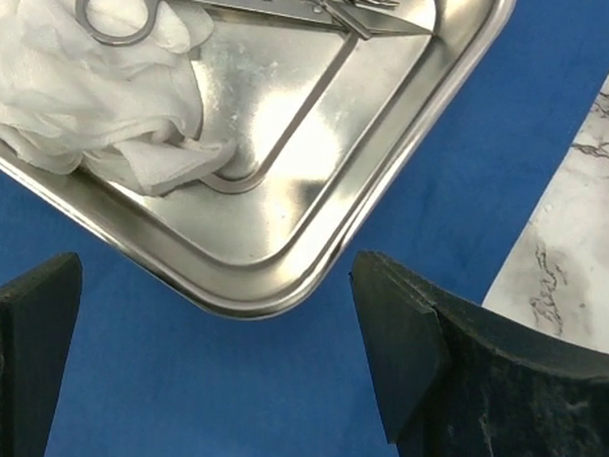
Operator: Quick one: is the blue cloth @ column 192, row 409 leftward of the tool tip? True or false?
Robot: True
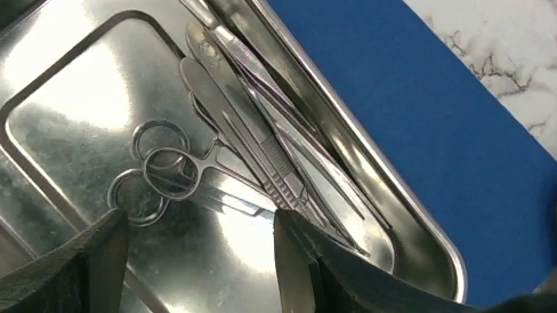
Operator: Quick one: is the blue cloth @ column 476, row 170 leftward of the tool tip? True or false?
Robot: False
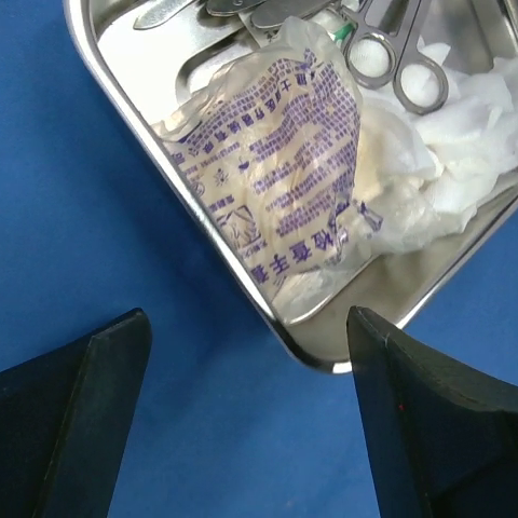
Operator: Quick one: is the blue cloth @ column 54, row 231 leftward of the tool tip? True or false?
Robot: True
